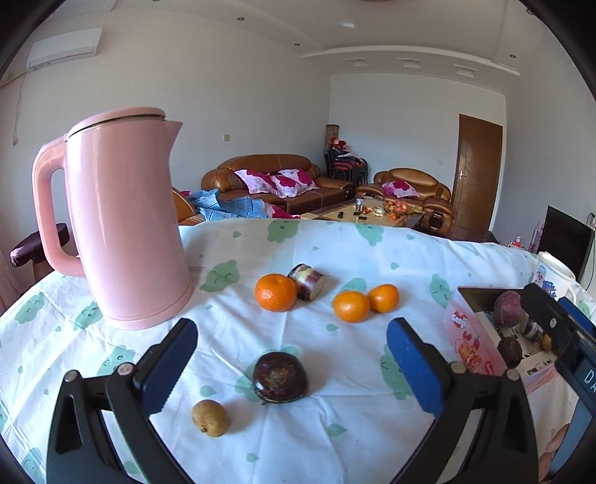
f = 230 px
(1) For the surface at (208, 68) and the surface at (478, 175), which is farther from the camera?
Solution: My answer is the surface at (478, 175).
(2) Tell me how far it is between the surface at (372, 142) and the surface at (208, 68). I need it in mm.
Solution: Best guess: 3158 mm.
(3) Along the viewing direction, how far away is the surface at (372, 142) (mm)?
Solution: Approximately 3774 mm.
(4) Depth-wise, the surface at (463, 251) or the surface at (119, 337): which comes first?
Solution: It looks like the surface at (119, 337) is nearer.
(5) Please compute the straight-line distance between the surface at (463, 251) and the surface at (343, 263). I need it in mm.
Solution: Best guess: 223 mm.
(6) Would the surface at (246, 316) be more than 400 mm from the camera in this shot? Return a boolean.
Solution: False
(7) distance camera the surface at (343, 263)
I need it in mm.
Solution: Close to 312 mm.
(8) In three-dimensional space, how far apart are the surface at (119, 337) and the surface at (478, 175) (mm)?
Solution: My estimate is 4654 mm.
